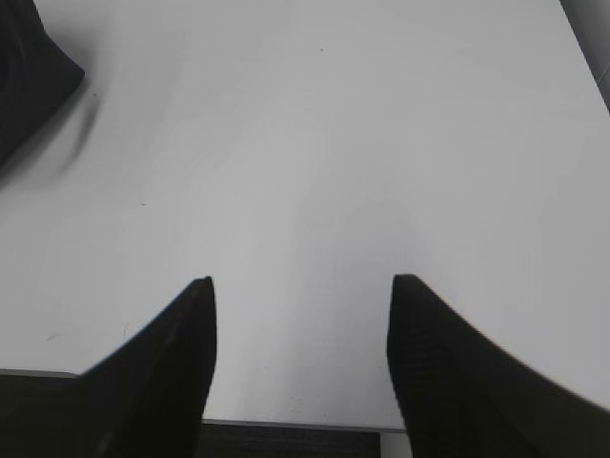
how far left-right is the bag near <33, 80> relative to the hand
Give it in cm.
left by 22.7 centimeters
If the gripper moves 20 centimeters in the direction it points, is it still short of the bag near <33, 80>, or not?
yes
